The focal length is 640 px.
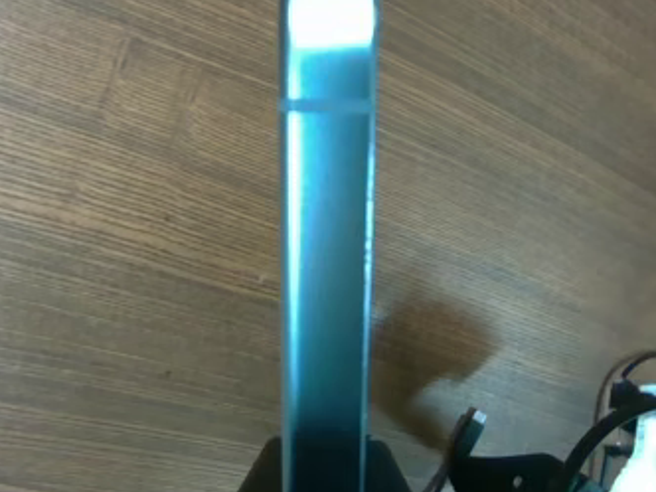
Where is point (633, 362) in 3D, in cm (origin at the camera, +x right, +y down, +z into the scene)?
(22.6, 8.6, 47.0)

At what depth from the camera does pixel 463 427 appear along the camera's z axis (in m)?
0.41

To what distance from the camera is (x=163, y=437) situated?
334mm

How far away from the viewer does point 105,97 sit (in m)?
0.30

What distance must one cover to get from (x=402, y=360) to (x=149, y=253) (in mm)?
164

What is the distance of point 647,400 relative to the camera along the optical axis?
32.3cm

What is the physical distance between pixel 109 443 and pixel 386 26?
26.7 cm

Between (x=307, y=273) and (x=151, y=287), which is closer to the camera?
(x=307, y=273)

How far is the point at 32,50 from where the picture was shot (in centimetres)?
29.0

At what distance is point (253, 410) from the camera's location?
0.35m

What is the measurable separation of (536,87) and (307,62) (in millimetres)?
380

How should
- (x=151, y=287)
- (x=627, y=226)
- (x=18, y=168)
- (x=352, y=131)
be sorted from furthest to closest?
(x=627, y=226), (x=151, y=287), (x=18, y=168), (x=352, y=131)

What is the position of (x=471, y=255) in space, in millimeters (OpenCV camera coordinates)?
(89, 6, 400)

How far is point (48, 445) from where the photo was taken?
0.31 m

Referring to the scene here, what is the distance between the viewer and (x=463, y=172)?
0.39 m

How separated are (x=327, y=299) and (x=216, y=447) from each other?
305mm

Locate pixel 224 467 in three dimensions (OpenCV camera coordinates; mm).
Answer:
(-57, 121, 349)

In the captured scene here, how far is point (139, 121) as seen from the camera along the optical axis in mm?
312

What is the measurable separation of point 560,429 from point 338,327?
432mm

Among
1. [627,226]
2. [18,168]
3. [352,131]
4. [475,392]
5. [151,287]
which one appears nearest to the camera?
[352,131]

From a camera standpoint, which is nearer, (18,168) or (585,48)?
(18,168)

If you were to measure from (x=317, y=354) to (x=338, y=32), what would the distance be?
3.2 centimetres

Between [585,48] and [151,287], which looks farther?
[585,48]
